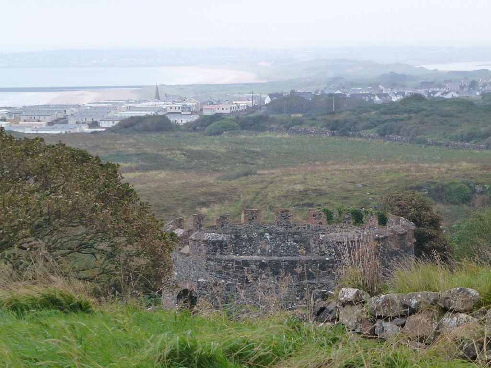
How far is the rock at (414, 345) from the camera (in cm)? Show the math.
Edges: (406, 342), (424, 346)
Physical size ≈ 17.3 cm
Apparent size = sqrt((424 - 406)^2 + (346 - 342)^2) = 18 px
Focal length ≈ 1470 px
Depth = focal length * physical size / apparent size = 1470 * 17.3 / 18 = 1412.8 cm
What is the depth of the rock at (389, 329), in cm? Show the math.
Edges: (375, 329), (400, 329)
Physical size ≈ 21.4 cm
Apparent size = 400 - 375 = 25 px
Depth = focal length * physical size / apparent size = 1470 * 21.4 / 25 = 1258.3 cm
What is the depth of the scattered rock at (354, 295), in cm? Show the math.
Edges: (338, 292), (370, 297)
Physical size ≈ 27.3 cm
Apparent size = sqrt((370 - 338)^2 + (297 - 292)^2) = 32 px
Depth = focal length * physical size / apparent size = 1470 * 27.3 / 32 = 1254.1 cm
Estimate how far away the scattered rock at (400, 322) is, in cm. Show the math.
Edges: (392, 321), (405, 321)
Physical size ≈ 11.4 cm
Apparent size = 405 - 392 = 13 px
Depth = focal length * physical size / apparent size = 1470 * 11.4 / 13 = 1289.1 cm
